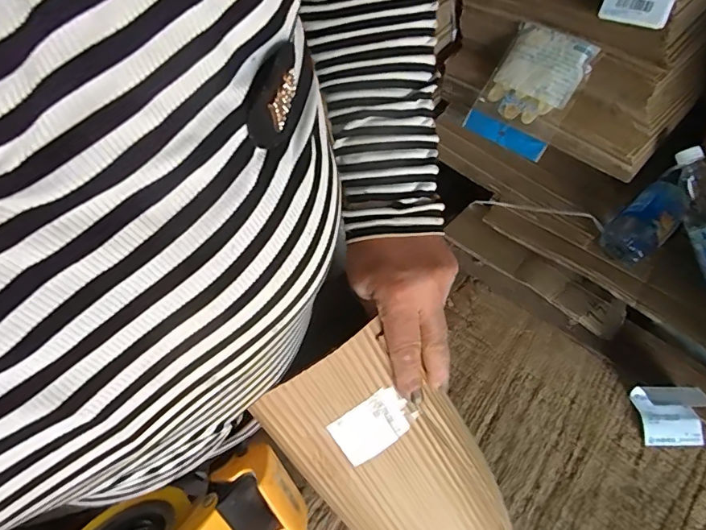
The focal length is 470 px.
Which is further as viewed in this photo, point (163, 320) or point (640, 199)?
point (640, 199)

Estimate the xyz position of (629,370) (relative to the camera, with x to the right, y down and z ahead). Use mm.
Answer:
(387, 147, 647)

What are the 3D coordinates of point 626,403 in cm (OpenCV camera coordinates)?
(36.9, 18.7, 62.5)

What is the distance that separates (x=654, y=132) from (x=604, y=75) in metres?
0.11

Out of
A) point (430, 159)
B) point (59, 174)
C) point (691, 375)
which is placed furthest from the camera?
point (691, 375)

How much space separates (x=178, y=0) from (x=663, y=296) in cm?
72.5

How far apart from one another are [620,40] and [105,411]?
734 millimetres

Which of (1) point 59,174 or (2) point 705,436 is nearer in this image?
(1) point 59,174

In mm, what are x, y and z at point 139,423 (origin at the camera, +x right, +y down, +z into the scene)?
(-89, 66, 197)

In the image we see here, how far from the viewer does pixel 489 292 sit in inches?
27.84

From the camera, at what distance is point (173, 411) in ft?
0.69

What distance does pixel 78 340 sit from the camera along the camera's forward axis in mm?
159

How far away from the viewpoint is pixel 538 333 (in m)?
0.67

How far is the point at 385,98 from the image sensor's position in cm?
33.1

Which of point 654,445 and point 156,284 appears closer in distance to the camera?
point 156,284

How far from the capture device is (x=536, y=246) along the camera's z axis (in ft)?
2.32

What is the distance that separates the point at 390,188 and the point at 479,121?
48.2cm

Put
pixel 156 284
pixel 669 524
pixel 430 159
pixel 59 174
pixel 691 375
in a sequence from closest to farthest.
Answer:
1. pixel 59 174
2. pixel 156 284
3. pixel 430 159
4. pixel 669 524
5. pixel 691 375

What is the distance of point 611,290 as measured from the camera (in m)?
0.67

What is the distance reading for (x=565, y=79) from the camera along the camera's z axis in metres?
0.67

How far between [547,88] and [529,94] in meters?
0.03

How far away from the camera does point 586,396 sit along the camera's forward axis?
0.63m

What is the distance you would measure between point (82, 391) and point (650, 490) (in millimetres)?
660
